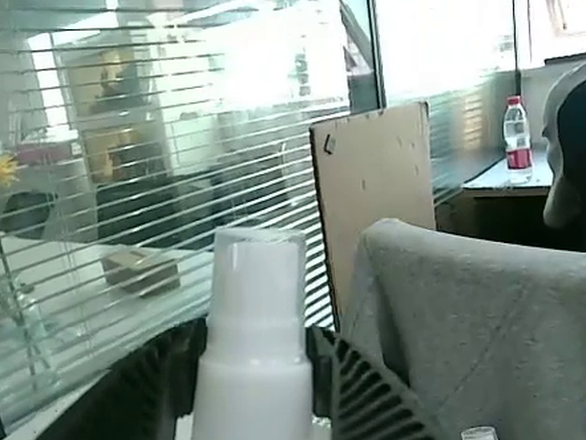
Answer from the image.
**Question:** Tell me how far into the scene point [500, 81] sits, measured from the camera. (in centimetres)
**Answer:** 171.7 cm

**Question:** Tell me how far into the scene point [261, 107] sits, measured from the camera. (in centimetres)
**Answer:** 95.5 cm

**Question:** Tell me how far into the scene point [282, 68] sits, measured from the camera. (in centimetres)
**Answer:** 98.9 cm

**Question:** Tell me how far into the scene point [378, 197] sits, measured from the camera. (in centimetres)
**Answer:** 113.0 cm

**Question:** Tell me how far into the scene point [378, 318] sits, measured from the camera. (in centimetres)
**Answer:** 56.5 cm

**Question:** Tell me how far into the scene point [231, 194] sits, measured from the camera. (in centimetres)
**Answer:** 91.0 cm

